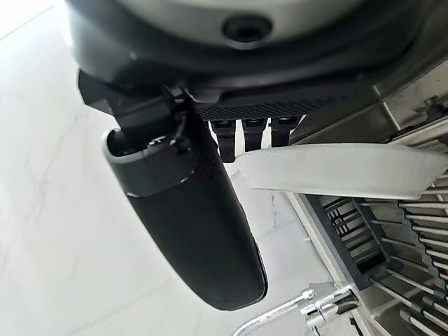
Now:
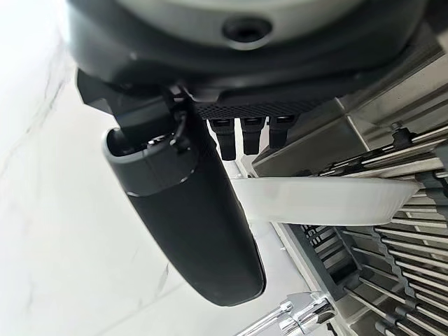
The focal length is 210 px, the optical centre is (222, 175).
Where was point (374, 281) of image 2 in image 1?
[402, 272]
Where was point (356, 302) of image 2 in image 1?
[382, 293]
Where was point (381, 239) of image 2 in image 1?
[412, 226]
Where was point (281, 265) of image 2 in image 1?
[304, 256]
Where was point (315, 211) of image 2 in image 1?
[341, 183]
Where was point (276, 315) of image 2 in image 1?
[297, 302]
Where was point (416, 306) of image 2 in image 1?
[445, 297]
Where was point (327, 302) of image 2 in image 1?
[350, 293]
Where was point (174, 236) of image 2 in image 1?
on the gripper
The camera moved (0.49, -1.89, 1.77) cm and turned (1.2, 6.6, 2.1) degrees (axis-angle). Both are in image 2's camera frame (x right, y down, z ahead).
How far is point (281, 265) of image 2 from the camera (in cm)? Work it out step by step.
Match in image 1: (304, 256)
Lens distortion: small
Without the rotation = (304, 256) rotated by (-1.2, -6.6, -2.1) degrees = (281, 255)
Parallax in y = 255 − 265 = -10 px
Pixels from centre = 255 − 175 = 80 px
Depth = (focal length × move down − pixels from centre × move ahead) ÷ parallax = (210 × (-1.89) − 80 × 1.77) ÷ (-10) = (-396.9 − 141.6) ÷ (-10) = -538.5 ÷ (-10) = 53.9 cm
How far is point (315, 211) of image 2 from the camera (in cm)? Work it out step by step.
Match in image 1: (341, 183)
Lens distortion: small
Without the rotation = (341, 183) rotated by (-1.2, -6.6, -2.1) degrees = (311, 183)
Parallax in y = 183 − 211 = -28 px
Pixels from centre = 183 − 175 = 8 px
Depth = (focal length × move down − pixels from centre × move ahead) ÷ parallax = (210 × (-1.89) − 8 × 1.77) ÷ (-28) = (-396.9 − 14.16) ÷ (-28) = -411.06 ÷ (-28) = 14.7 cm
